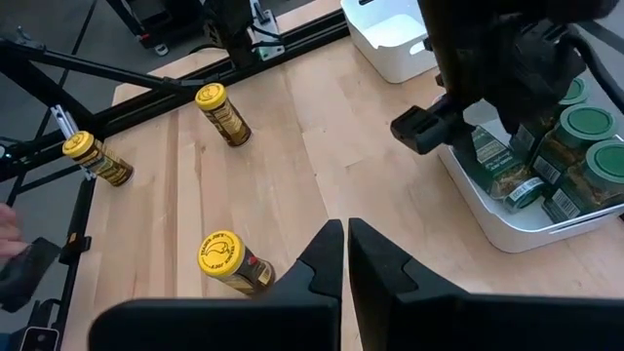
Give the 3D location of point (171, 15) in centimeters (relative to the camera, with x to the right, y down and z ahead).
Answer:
(-111.4, -126.9, 244.7)

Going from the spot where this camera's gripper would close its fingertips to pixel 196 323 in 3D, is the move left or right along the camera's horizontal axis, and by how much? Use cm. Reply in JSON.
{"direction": "left", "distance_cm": 2.4}

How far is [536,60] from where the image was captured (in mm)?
244

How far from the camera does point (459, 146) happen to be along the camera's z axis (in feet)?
1.076

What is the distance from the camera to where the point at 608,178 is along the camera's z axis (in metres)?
0.258

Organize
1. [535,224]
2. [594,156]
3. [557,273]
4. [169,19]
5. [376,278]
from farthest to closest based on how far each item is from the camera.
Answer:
[169,19] > [535,224] > [557,273] > [594,156] > [376,278]

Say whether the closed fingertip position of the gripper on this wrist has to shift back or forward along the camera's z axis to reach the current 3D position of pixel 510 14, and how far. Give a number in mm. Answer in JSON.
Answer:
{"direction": "forward", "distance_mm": 133}

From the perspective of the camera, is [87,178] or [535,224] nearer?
[535,224]

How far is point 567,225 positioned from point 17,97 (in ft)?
13.439

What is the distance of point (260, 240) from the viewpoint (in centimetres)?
44.4

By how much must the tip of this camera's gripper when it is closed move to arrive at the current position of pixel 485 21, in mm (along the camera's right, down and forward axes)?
(125, -141, 138)

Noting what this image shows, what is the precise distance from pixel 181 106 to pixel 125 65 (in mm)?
2341

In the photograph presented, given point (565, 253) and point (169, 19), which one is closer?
point (565, 253)

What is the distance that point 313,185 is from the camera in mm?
470

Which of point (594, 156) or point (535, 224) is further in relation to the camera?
point (535, 224)

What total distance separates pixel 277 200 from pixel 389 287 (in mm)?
418

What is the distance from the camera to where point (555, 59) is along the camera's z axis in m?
0.240

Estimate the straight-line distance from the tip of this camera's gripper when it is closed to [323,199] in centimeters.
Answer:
34.4

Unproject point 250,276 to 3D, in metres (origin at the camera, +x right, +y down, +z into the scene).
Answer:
(-0.071, 0.112, 0.355)

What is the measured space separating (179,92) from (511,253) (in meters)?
0.634

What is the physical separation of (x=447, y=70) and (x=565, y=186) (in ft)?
0.540

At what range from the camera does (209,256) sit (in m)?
0.328

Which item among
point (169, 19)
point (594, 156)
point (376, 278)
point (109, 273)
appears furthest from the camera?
point (169, 19)

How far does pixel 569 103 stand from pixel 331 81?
1.222 ft

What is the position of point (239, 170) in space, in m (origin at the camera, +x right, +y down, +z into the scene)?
(-0.124, -0.012, 0.529)

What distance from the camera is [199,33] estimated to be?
2.490 m

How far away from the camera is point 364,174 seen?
1.497ft
